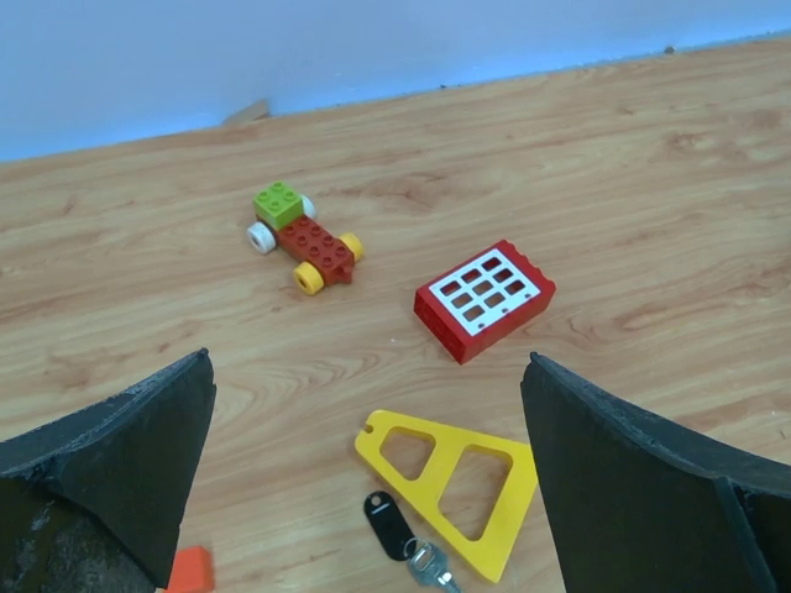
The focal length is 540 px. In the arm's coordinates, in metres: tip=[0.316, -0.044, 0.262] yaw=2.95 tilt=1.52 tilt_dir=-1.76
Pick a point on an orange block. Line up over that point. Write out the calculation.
Orange block: at (194, 567)
Going straight down, the gripper lands at: (375, 549)
Offset right in the image: about -0.111 m
Offset up in the image: about -0.016 m
Image right, in the arm's axes = (cos(yaw), sin(yaw)) = (cos(2.95), sin(2.95)) = (-0.982, 0.190)
Image up, in the arm's axes = (-sin(yaw), cos(yaw)) = (-0.190, -0.982)
Move = offset right * image right + offset up * image up = -0.111 * (-0.982, 0.190) + (-0.016) * (-0.190, -0.982) = (0.112, -0.005) m
Goal = tip + move = (0.316, -0.044) + (0.112, -0.005) = (0.428, -0.049) m
Distance to move = sqrt(0.112^2 + (-0.005)^2) = 0.112 m
Lined up before the move (within 0.02 m)? 0.112 >= 0.02, so no
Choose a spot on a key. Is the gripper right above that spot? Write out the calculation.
Key: at (427, 562)
Going straight down, the gripper lands at: (375, 549)
Offset right in the image: about 0.033 m
Offset up in the image: about -0.008 m
Image right, in the arm's axes = (cos(yaw), sin(yaw)) = (cos(2.95), sin(2.95)) = (-0.982, 0.190)
Image up, in the arm's axes = (-sin(yaw), cos(yaw)) = (-0.190, -0.982)
Move = offset right * image right + offset up * image up = 0.033 * (-0.982, 0.190) + (-0.008) * (-0.190, -0.982) = (-0.031, 0.014) m
Goal = tip + move = (0.316, -0.044) + (-0.031, 0.014) = (0.285, -0.030) m
Distance to move = sqrt((-0.031)^2 + 0.014^2) = 0.034 m
Lined up (within 0.02 m)? 0.034 >= 0.02, so no
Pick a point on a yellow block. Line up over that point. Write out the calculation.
Yellow block: at (485, 552)
Going straight down, the gripper lands at: (375, 549)
Offset right in the image: about 0.069 m
Offset up in the image: about -0.004 m
Image right, in the arm's axes = (cos(yaw), sin(yaw)) = (cos(2.95), sin(2.95)) = (-0.982, 0.190)
Image up, in the arm's axes = (-sin(yaw), cos(yaw)) = (-0.190, -0.982)
Move = offset right * image right + offset up * image up = 0.069 * (-0.982, 0.190) + (-0.004) * (-0.190, -0.982) = (-0.067, 0.017) m
Goal = tip + move = (0.316, -0.044) + (-0.067, 0.017) = (0.249, -0.027) m
Distance to move = sqrt((-0.067)^2 + 0.017^2) = 0.069 m
Lined up before the move (within 0.02 m)? 0.069 >= 0.02, so no
